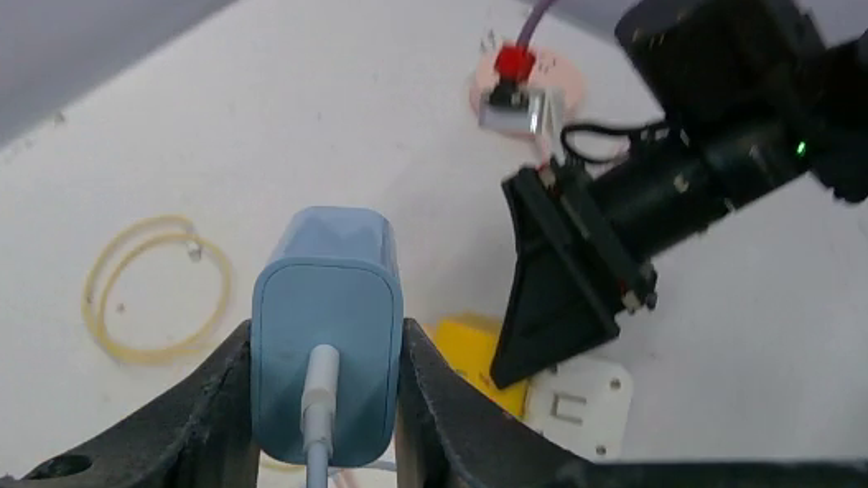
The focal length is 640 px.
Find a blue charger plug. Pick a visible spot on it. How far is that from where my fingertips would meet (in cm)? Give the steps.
Where the fingertips would meet: pixel (332, 329), depth ≈ 14.8 cm
Blue charger plug: pixel (330, 284), depth ≈ 11.4 cm
Forward = object depth − fingertip depth = 11.4 − 14.8 = -3.4 cm
Right of the fingertips ≈ 0.1 cm
Down from the fingertips ≈ -1.4 cm
Total distance = √(forward² + right² + down²) = √((-3.4)² + 0.1² + (-1.4)²) = 3.7 cm
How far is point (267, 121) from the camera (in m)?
0.597
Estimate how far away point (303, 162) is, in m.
0.569
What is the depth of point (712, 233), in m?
0.537
